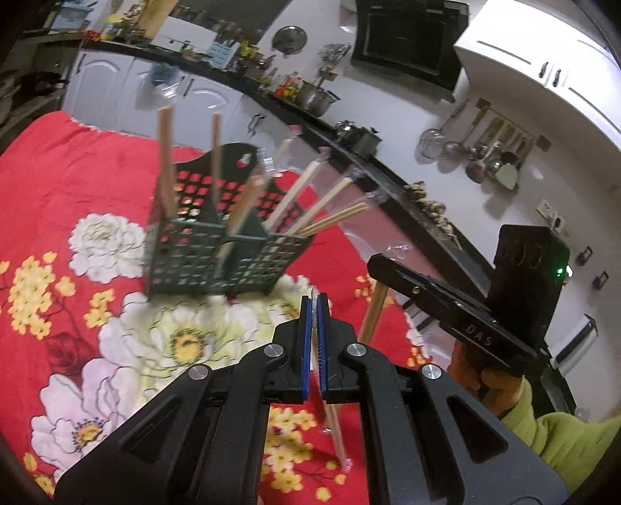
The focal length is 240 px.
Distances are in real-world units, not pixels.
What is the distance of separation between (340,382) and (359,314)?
357mm

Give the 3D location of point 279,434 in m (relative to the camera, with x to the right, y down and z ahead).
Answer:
(-0.030, 0.180, 0.177)

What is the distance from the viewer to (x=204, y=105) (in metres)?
1.268

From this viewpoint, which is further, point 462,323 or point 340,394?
point 462,323

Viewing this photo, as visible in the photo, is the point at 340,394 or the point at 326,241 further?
the point at 326,241

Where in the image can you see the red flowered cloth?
(58, 187)

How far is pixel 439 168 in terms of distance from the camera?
995 mm

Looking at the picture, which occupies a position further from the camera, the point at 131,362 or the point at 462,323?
the point at 131,362

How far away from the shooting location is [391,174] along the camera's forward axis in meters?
1.180

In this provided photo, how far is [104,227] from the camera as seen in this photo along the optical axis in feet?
0.702

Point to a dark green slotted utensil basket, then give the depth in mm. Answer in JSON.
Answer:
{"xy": [217, 253], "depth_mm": 222}

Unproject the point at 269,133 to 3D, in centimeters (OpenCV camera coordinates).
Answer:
(-19.7, -54.9, 105.2)

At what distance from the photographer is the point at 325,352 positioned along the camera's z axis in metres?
0.079

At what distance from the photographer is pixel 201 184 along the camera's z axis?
0.232 metres

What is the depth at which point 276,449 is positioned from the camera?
0.162 metres

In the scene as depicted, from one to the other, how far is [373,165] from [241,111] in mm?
909

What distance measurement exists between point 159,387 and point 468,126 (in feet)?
4.447

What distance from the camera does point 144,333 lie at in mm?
176

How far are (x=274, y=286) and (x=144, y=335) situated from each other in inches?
7.83
